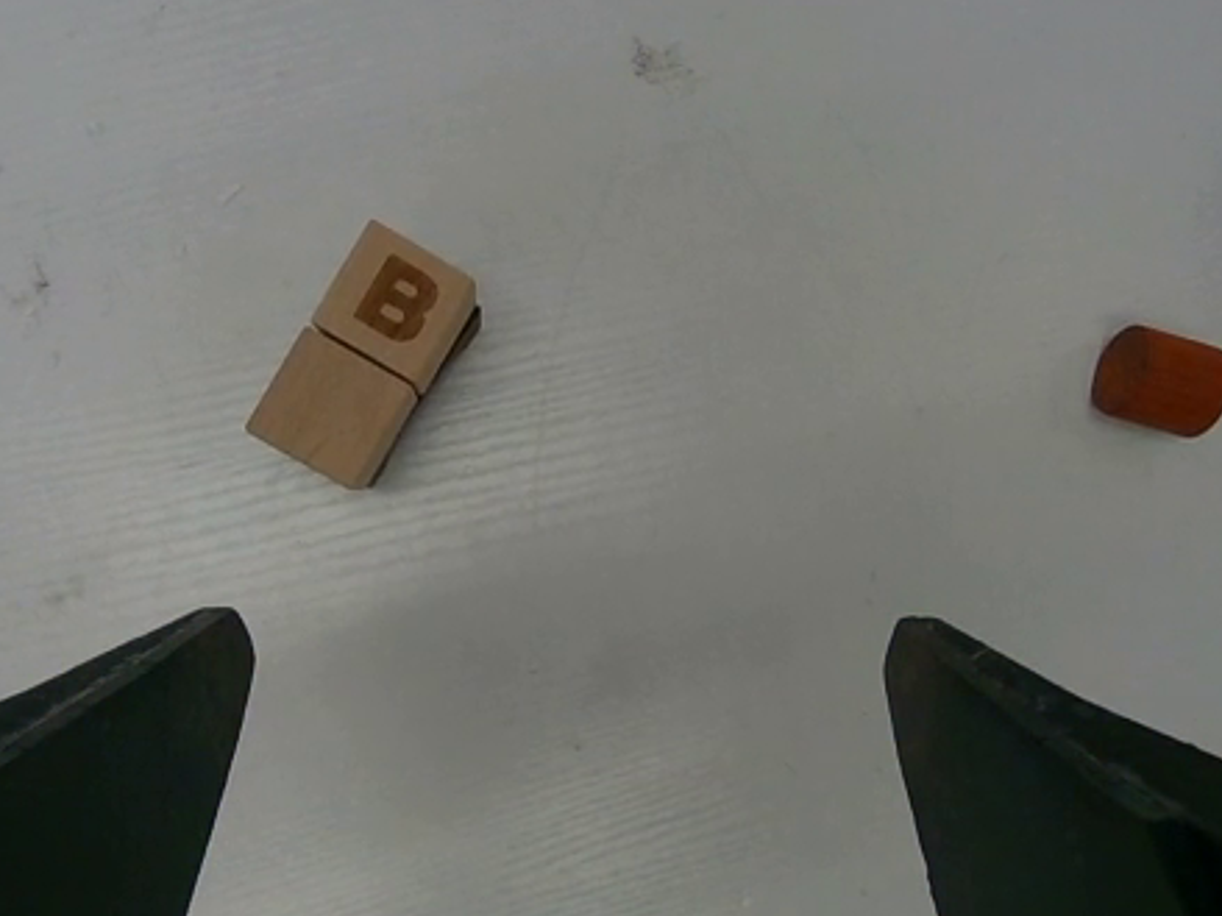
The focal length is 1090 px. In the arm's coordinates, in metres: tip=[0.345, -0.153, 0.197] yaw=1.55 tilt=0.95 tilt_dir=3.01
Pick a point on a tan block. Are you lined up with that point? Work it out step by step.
Tan block: pixel (335, 410)
Going straight down, the gripper lands at: (504, 601)
Gap right in the picture ≈ -0.044 m
Gap up in the picture ≈ 0.047 m
Picture right, in the arm's axes = (cos(yaw), sin(yaw)) = (cos(1.55), sin(1.55)) = (0.021, 1.000)
Picture up, in the arm's axes = (-sin(yaw), cos(yaw)) = (-1.000, 0.021)
Move = gap right · picture right + gap up · picture up = -0.044 · (0.021, 1.000) + 0.047 · (-1.000, 0.021) = (-0.048, -0.043) m
New position = tip + move = (0.345, -0.153) + (-0.048, -0.043) = (0.297, -0.196) m
Distance to move = √((-0.048)² + (-0.043)²) = 0.064 m
Lined up (within 0.02 m)? 0.064 ≥ 0.02, so no
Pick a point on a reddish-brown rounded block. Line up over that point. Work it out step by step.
Reddish-brown rounded block: pixel (1159, 382)
Going straight down, the gripper lands at: (504, 601)
Gap right in the picture ≈ 0.192 m
Gap up in the picture ≈ 0.065 m
Picture right, in the arm's axes = (cos(yaw), sin(yaw)) = (cos(1.55), sin(1.55)) = (0.021, 1.000)
Picture up, in the arm's axes = (-sin(yaw), cos(yaw)) = (-1.000, 0.021)
Move = gap right · picture right + gap up · picture up = 0.192 · (0.021, 1.000) + 0.065 · (-1.000, 0.021) = (-0.061, 0.193) m
New position = tip + move = (0.345, -0.153) + (-0.061, 0.193) = (0.284, 0.040) m
Distance to move = √((-0.061)² + 0.193²) = 0.202 m
Lined up before moving (within 0.02 m)? 0.202 ≥ 0.02, so no
